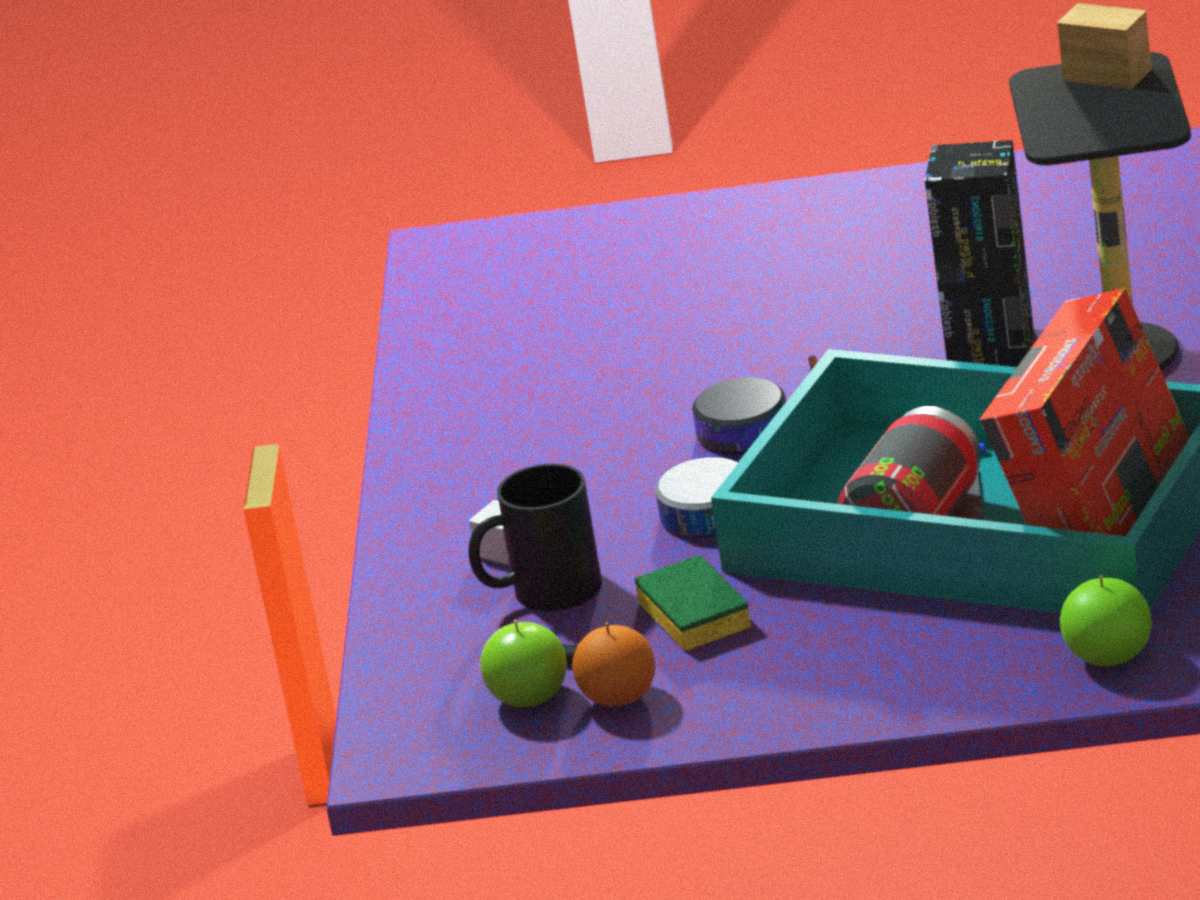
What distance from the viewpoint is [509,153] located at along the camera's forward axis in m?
6.60

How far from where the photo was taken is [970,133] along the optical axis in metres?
6.43

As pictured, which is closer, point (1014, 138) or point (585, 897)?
point (585, 897)

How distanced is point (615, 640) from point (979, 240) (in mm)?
598

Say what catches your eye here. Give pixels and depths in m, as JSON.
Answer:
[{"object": "can", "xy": [691, 496], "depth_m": 3.808}, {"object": "mug", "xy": [543, 538], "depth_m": 3.708}]

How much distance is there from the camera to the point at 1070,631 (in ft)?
11.55

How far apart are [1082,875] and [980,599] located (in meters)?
1.21

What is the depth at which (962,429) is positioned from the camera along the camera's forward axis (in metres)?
3.75

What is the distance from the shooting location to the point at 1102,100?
3.87 metres

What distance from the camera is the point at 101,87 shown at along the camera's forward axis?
23.075 feet

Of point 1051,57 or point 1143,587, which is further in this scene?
point 1051,57

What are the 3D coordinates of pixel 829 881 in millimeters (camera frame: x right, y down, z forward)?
(254, 478, 4852)

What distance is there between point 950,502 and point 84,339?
276.9 centimetres

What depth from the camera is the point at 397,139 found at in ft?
21.98

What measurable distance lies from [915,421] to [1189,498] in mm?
244

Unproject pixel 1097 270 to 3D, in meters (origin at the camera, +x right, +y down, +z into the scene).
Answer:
(0.469, -0.169, 4.134)

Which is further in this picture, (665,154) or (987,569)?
(665,154)

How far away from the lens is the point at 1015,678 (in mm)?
3549
